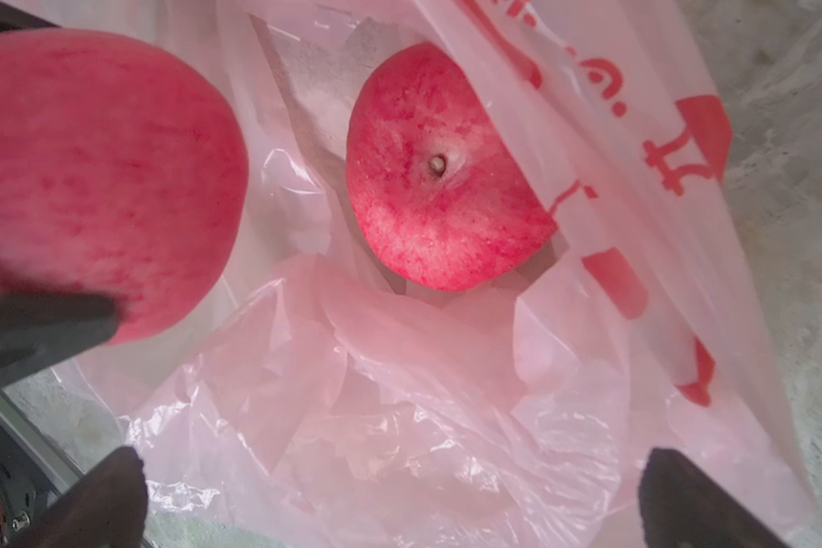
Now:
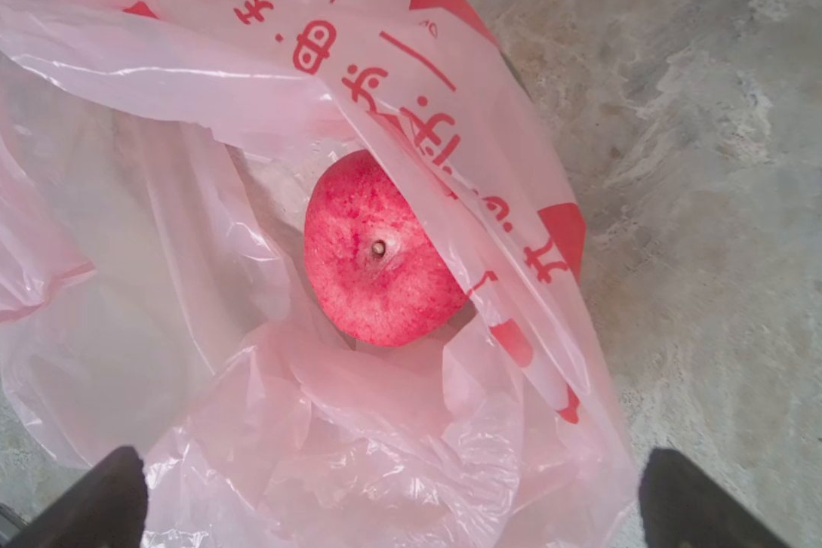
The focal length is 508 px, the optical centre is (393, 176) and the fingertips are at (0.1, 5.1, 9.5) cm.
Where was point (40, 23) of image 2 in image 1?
out of view
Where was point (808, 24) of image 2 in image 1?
out of view
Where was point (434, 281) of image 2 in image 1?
[508, 204]
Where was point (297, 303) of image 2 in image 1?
[338, 241]
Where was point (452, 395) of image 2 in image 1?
[527, 359]
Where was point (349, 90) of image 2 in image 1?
out of view
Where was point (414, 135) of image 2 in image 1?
out of view
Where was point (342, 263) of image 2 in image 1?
[390, 178]
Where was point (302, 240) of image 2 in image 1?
[346, 161]
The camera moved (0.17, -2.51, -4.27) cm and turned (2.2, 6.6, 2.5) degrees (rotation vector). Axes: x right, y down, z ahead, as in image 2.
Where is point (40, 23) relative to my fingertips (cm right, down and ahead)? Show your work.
In image 1: out of view, so can't triangulate
Depth by eye ≈ 13.9 cm
Right of the camera ≈ -9.7 cm
Down from the camera ≈ -3.9 cm
Offset = (right, down, depth) − fingertips = (-9.7, -3.9, 13.9) − (0.1, 5.1, 9.5) = (-9.8, -9.0, 4.4) cm
Is that point where the fingertips would close? no
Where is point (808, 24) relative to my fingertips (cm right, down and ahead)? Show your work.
In image 1: out of view, so can't triangulate
Depth by eye ≈ 19.6 cm
Right of the camera ≈ 16.1 cm
Down from the camera ≈ -5.5 cm
Offset = (right, down, depth) − fingertips = (16.1, -5.5, 19.6) − (0.1, 5.1, 9.5) = (16.0, -10.6, 10.1) cm
Is that point where the fingertips would close? no
